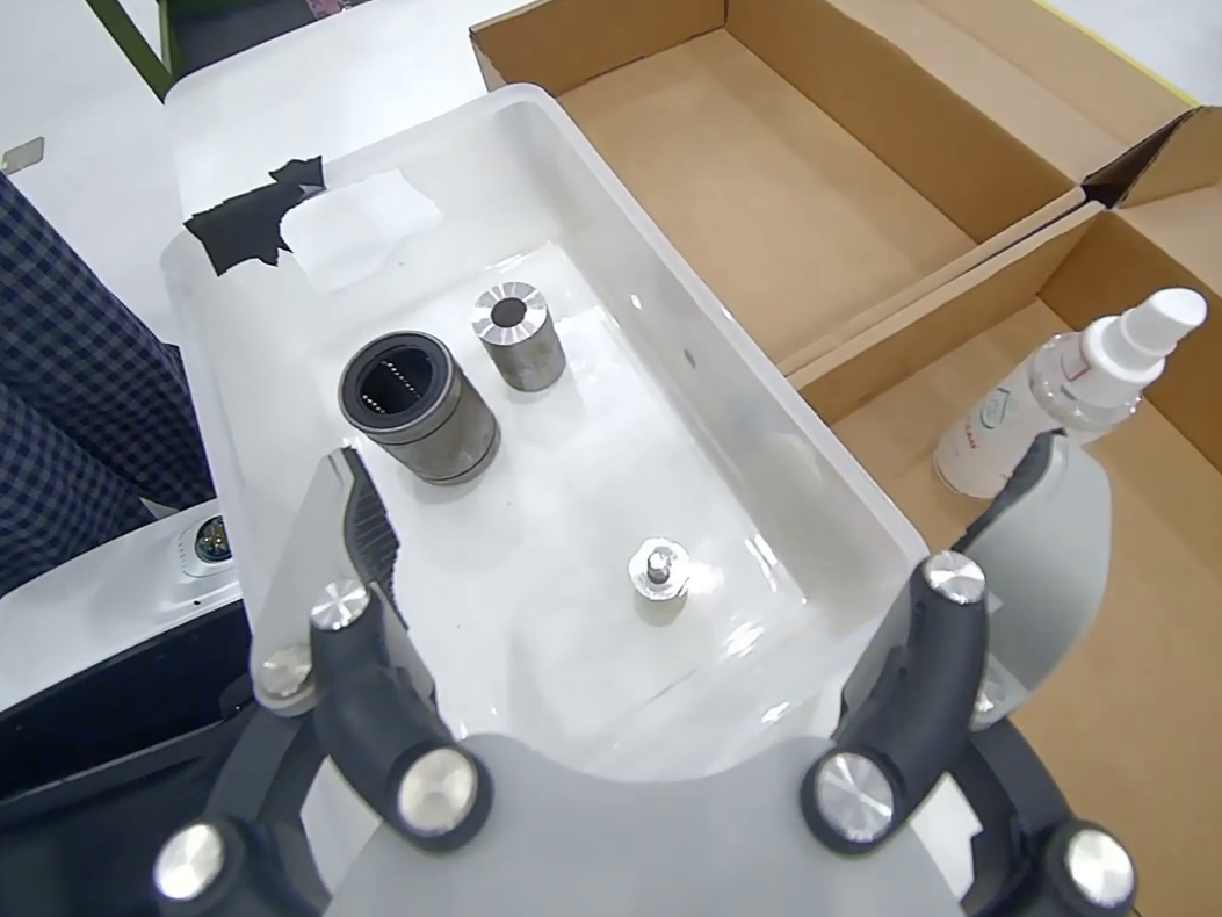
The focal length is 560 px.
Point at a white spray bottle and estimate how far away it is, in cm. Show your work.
Pixel: (1039, 395)
Edges: (1046, 343), (1098, 438)
Apparent size = √((1098 - 1046)² + (438 - 343)²) = 108 px
Physical size ≈ 3.9 cm
Distance = focal length · physical size / apparent size = 560 · 3.9 / 108 = 20.2 cm
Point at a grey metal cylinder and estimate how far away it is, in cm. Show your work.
Pixel: (517, 336)
Edges: (494, 287), (549, 387)
Apparent size = √((549 - 494)² + (387 - 287)²) = 114 px
Physical size ≈ 6.0 cm
Distance = focal length · physical size / apparent size = 560 · 6.0 / 114 = 29.5 cm
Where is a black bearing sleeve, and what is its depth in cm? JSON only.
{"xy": [420, 409], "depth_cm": 23.2}
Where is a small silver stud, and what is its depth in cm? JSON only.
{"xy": [660, 570], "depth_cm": 21.9}
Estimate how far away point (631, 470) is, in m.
0.29
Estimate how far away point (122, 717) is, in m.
0.52
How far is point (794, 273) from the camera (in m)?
0.33
